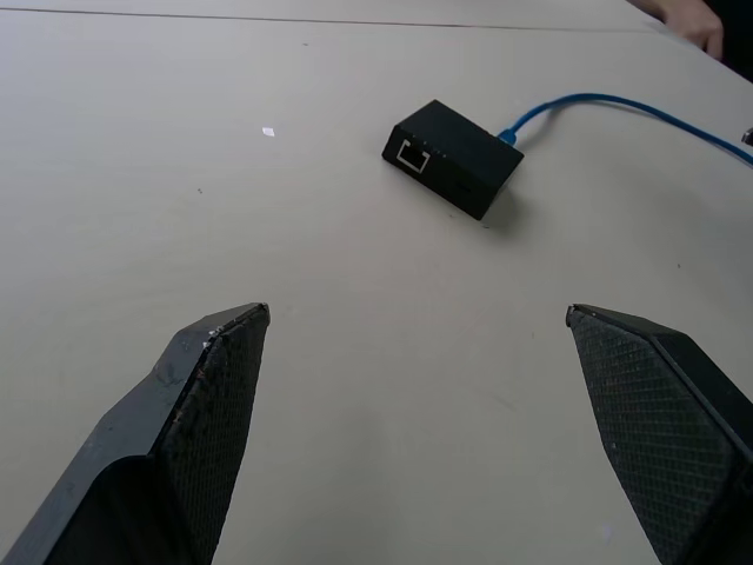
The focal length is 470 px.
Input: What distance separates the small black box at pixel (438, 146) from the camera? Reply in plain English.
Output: The camera is 22 cm from the small black box at pixel (438, 146).
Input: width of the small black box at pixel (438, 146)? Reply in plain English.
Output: That'd be about 6 cm.
